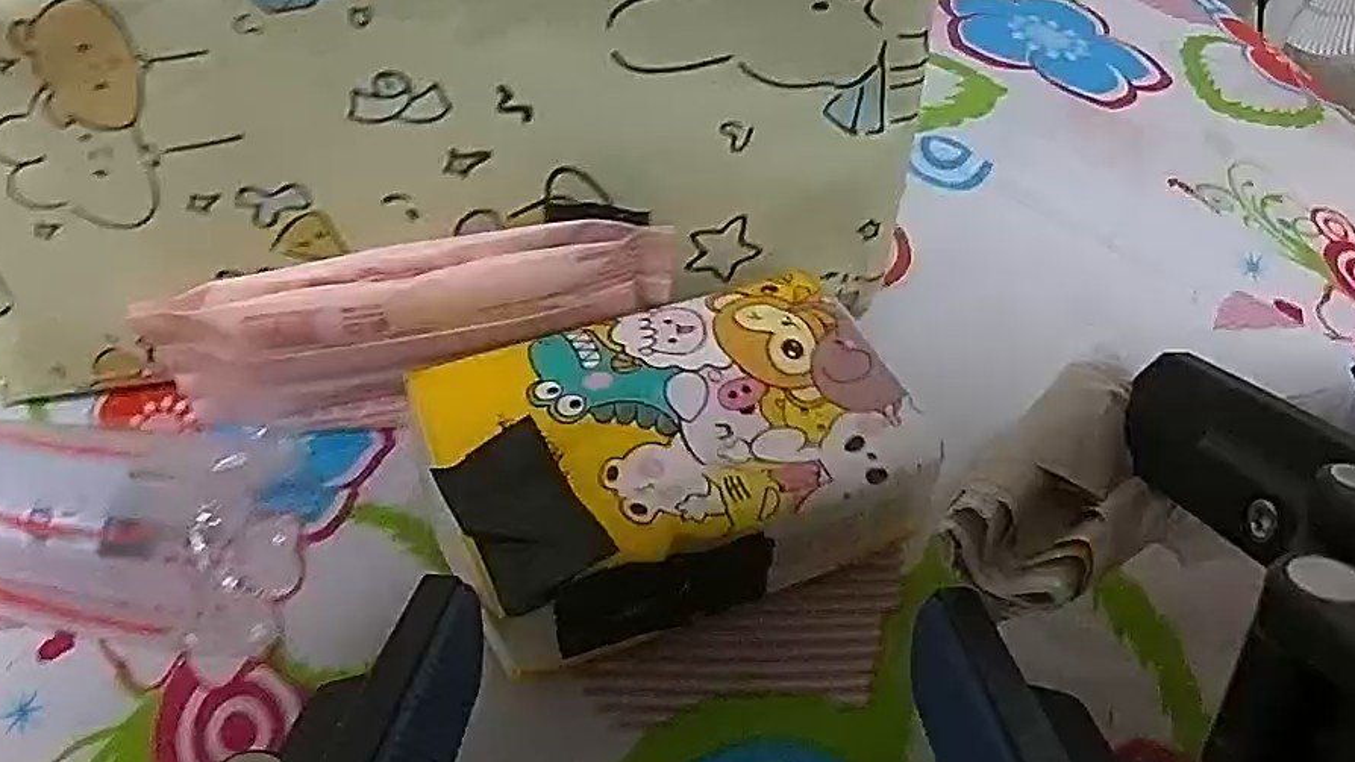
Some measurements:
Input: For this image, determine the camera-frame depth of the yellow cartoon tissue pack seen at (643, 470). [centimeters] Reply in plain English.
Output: 13.2 cm or so.
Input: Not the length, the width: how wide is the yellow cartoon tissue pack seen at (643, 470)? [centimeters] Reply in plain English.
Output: About 4.9 cm across.
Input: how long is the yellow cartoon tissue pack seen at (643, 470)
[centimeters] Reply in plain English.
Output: Around 7.2 cm, longest side.
